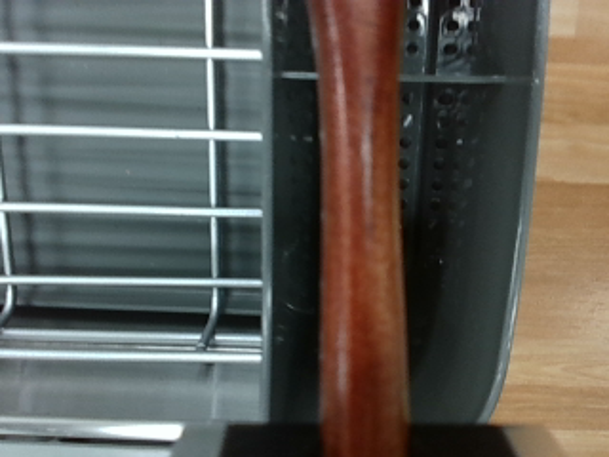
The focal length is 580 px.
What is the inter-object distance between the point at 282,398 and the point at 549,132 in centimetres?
18.7

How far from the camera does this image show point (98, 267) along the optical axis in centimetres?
25.5

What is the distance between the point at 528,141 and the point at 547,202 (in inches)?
6.93

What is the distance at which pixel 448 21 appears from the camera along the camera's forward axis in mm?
206

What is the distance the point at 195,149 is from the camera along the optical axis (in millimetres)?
240

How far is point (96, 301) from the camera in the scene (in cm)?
25.4

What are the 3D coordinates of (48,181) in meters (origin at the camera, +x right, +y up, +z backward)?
(-0.111, 0.019, -0.246)

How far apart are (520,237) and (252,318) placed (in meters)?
0.150

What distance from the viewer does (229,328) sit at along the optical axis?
0.239 meters

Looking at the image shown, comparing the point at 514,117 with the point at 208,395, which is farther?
the point at 208,395

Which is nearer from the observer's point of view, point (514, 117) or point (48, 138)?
point (514, 117)

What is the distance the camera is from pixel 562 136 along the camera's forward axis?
27.0 cm

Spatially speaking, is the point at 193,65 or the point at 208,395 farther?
the point at 193,65

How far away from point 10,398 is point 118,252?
80 millimetres

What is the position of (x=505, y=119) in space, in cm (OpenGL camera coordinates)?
(4.1, 2.3, -12.6)

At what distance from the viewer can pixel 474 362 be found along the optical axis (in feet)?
0.463

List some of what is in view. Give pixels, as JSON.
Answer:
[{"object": "wooden spoon", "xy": [360, 229]}]

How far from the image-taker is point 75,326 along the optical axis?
24.1 centimetres
